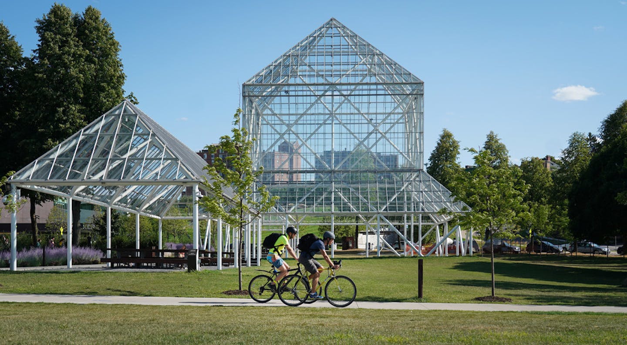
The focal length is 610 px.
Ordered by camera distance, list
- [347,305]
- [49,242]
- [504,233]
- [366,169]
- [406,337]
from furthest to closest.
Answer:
[366,169] → [49,242] → [504,233] → [347,305] → [406,337]

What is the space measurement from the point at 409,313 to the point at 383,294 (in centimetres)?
499

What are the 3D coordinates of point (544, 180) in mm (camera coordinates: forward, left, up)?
(65000, -24497, -879)

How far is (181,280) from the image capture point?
2069 centimetres

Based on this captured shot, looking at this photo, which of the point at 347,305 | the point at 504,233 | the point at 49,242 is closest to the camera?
the point at 347,305

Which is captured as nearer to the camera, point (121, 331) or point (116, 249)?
point (121, 331)

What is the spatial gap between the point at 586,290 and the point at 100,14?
3376cm

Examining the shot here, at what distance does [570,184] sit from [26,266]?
147 feet

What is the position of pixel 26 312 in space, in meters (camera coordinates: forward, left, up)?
(12.77, 5.98, -2.92)

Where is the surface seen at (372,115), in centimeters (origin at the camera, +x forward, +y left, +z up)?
(5022, -488, 465)

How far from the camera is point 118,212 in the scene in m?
51.2

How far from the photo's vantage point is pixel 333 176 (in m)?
49.2

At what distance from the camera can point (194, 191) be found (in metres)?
24.5

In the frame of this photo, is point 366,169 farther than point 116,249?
Yes

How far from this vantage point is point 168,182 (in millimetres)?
24312

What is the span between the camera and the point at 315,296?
13742 millimetres

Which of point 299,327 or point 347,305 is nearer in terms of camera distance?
point 299,327

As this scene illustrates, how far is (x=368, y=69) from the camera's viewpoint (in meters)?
50.4

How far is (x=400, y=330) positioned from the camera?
33.1 feet

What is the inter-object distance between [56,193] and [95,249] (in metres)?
9.80

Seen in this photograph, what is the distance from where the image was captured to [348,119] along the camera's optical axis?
50.1 m

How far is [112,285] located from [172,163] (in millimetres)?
7264

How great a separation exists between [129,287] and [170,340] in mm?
10493
